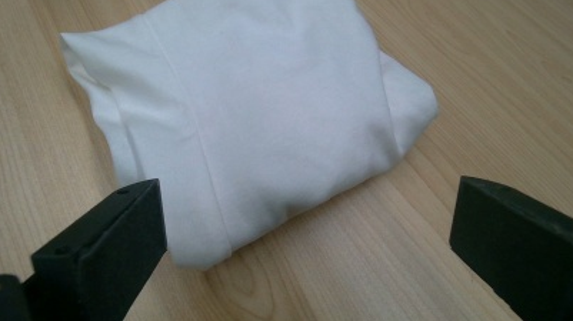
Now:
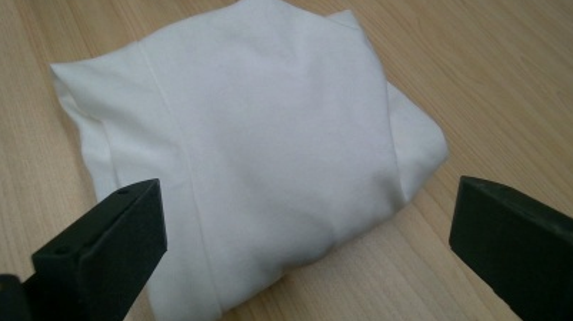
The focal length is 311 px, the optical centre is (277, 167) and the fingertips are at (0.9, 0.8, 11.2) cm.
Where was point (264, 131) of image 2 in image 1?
[265, 88]
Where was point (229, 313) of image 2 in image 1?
[238, 254]
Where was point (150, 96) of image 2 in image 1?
[156, 61]
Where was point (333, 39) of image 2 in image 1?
[327, 6]
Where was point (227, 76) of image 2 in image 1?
[228, 41]
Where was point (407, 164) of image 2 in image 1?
[400, 117]
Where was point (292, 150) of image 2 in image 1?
[292, 103]
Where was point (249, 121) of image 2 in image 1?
[250, 80]
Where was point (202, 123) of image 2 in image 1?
[206, 83]
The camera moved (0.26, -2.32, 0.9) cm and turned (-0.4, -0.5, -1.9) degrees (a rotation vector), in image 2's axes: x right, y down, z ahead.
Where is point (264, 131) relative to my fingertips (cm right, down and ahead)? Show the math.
Same point in image 1: (265, 88)
Lens distortion: small
With the camera's turn undone = (265, 88) rotated by (0.4, 0.5, 1.9) degrees = (270, 85)
Disparity in y = 85 - 131 = -46 px
Pixels from centre = 85 - 167 = -82 px
Depth = (focal length · move down - pixels from centre · move ahead) / disparity = (311 · (-2.32) - (-82) · 0.9) / (-46) = (-721.52 - (-73.8)) / (-46) = -647.72 / (-46) = 14.1 cm
Right of the camera = (x - centre x) · depth / focal length = (264 - 277) · 14.1 / 311 = -0.6 cm
Down from the camera = (y - centre y) · depth / focal length = (131 - 167) · 14.1 / 311 = -1.6 cm
Offset = (right, down, depth) - fingertips = (-0.6, -1.6, 14.1) - (0.9, 0.8, 11.2) = (-1.5, -2.4, 2.9) cm
Between the fingers? no
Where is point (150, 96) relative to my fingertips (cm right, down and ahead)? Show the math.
Same point in image 1: (156, 61)
Lens distortion: small
With the camera's turn undone = (156, 61) rotated by (0.4, 0.5, 1.9) degrees = (162, 55)
Disparity in y = 55 - 96 = -41 px
Pixels from centre = 55 - 167 = -112 px
Depth = (focal length · move down - pixels from centre · move ahead) / disparity = (311 · (-2.32) - (-112) · 0.9) / (-41) = (-721.52 - (-100.8)) / (-41) = -620.72 / (-41) = 15.1 cm
Right of the camera = (x - centre x) · depth / focal length = (150 - 277) · 15.1 / 311 = -6.2 cm
Down from the camera = (y - centre y) · depth / focal length = (96 - 167) · 15.1 / 311 = -3.4 cm
Offset = (right, down, depth) - fingertips = (-6.2, -3.4, 15.1) - (0.9, 0.8, 11.2) = (-7.1, -4.2, 3.9) cm
Between the fingers? no
